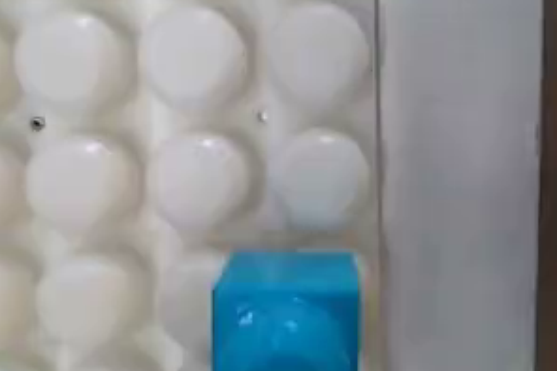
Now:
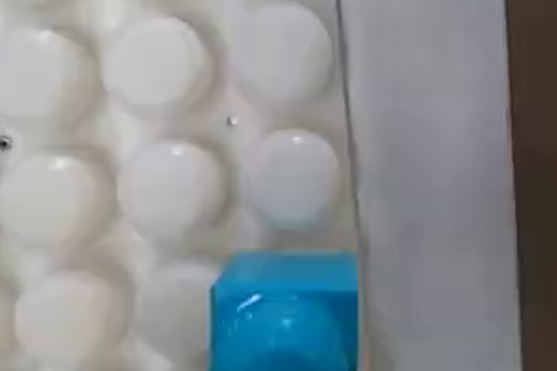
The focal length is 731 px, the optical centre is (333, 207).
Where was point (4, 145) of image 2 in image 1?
[38, 126]
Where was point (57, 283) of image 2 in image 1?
[80, 265]
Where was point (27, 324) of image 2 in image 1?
[48, 304]
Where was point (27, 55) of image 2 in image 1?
[66, 38]
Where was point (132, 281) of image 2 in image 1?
[154, 268]
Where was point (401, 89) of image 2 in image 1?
[433, 96]
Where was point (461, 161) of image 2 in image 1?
[488, 171]
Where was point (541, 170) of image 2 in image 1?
out of view
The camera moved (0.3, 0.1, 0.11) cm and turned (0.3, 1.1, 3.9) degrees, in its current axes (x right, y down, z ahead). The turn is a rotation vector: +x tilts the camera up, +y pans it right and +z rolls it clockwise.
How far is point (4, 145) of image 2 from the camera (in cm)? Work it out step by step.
Match in image 1: (38, 126)
Lens distortion: small
With the camera's turn undone = (38, 126) rotated by (-0.3, -1.1, -3.9) degrees = (17, 150)
Shift in x = 17 − 4 = 13 px
Pixels from centre = 17 − 333 = -316 px
Depth = (focal length × move right − pixels from centre × move ahead) / shift = (731 × 0.3 − (-316) × 0.11) / 13 = (219.3 − (-34.76)) / 13 = 254.06 / 13 = 19.5 cm
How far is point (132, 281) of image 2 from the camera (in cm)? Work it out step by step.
Match in image 1: (154, 268)
Lens distortion: small
With the camera's turn undone = (154, 268) rotated by (-0.3, -1.1, -3.9) degrees = (144, 285)
Shift in x = 144 − 132 = 12 px
Pixels from centre = 144 − 333 = -189 px
Depth = (focal length × move right − pixels from centre × move ahead) / shift = (731 × 0.3 − (-189) × 0.11) / 12 = (219.3 − (-20.79)) / 12 = 240.09 / 12 = 20.0 cm
